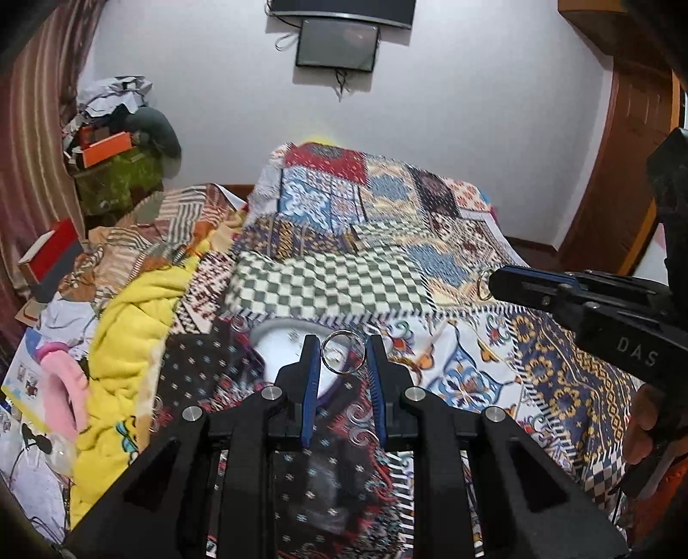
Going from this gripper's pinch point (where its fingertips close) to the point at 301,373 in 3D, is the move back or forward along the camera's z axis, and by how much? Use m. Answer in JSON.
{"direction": "back", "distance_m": 0.039}

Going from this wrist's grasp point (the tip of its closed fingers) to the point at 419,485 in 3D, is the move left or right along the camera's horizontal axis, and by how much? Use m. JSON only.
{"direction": "right", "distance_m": 0.019}

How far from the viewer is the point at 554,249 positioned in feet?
5.976

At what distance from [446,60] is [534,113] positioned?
72.1 centimetres

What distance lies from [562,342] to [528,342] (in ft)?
0.179

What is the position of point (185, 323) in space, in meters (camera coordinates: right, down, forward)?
(-0.189, 0.055, 0.271)

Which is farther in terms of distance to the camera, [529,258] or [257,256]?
[529,258]

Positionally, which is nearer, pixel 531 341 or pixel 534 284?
pixel 534 284

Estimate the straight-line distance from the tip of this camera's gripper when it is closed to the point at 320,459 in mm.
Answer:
125

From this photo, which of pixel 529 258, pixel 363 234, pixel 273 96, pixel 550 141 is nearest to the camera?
pixel 363 234

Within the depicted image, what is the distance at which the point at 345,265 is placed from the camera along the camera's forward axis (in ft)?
1.202

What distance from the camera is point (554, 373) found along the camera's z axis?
0.801ft

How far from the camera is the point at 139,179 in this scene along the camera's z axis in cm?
104.0

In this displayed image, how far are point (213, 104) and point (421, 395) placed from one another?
5.339 feet

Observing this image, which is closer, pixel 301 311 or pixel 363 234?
pixel 301 311

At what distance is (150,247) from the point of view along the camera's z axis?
615 millimetres

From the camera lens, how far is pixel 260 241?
47.3 centimetres

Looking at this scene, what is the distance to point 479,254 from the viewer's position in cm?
61.0

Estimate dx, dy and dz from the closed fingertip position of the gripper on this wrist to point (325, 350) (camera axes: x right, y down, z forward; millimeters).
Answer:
(-19, 37, 122)

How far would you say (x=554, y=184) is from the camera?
1489 mm

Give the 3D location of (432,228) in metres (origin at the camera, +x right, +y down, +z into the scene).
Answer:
(0.230, -0.128, 0.657)

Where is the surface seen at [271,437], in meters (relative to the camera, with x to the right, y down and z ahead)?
(-0.021, 0.047, 0.065)

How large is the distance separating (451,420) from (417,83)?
1566 millimetres

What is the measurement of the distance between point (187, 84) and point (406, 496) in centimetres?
178.7

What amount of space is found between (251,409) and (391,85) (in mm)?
1533

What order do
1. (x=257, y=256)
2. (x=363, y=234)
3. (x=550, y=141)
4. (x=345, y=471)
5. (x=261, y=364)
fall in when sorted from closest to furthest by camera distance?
1. (x=345, y=471)
2. (x=261, y=364)
3. (x=257, y=256)
4. (x=363, y=234)
5. (x=550, y=141)

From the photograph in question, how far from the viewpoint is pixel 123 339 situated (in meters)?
0.266
